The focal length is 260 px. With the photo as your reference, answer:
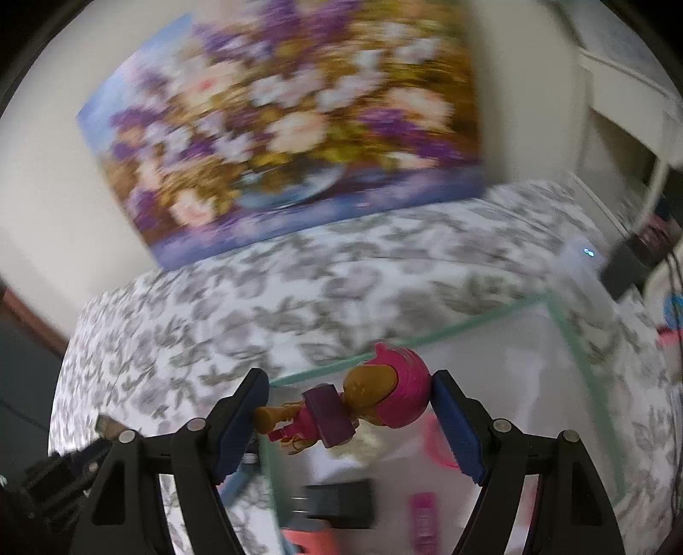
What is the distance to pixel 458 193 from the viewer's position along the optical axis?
0.336 metres

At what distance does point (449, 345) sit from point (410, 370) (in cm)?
14.4

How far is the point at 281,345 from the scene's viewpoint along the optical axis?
280 millimetres

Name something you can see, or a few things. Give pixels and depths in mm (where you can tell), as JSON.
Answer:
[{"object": "white box", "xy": [593, 372]}, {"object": "toy doll", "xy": [363, 410], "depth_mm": 100}]

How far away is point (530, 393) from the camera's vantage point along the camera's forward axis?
0.185 meters

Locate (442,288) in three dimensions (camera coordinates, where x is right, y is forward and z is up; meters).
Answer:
(0.104, 0.271, 0.013)

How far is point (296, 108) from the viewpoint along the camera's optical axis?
0.255m

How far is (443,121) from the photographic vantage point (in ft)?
0.863

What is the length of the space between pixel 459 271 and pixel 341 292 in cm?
13.6

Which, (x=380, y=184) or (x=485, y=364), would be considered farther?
(x=380, y=184)

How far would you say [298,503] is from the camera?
0.589ft

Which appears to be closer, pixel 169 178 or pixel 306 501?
pixel 306 501

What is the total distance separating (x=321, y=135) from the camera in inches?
11.20

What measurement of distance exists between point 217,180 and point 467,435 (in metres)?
0.400

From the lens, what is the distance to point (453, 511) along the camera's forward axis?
148mm

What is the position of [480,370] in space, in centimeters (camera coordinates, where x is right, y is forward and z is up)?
(12.3, 21.1, -6.4)

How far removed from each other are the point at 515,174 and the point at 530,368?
38.9cm

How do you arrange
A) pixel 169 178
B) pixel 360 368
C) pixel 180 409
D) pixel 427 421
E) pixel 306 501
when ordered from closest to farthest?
1. pixel 360 368
2. pixel 306 501
3. pixel 427 421
4. pixel 180 409
5. pixel 169 178
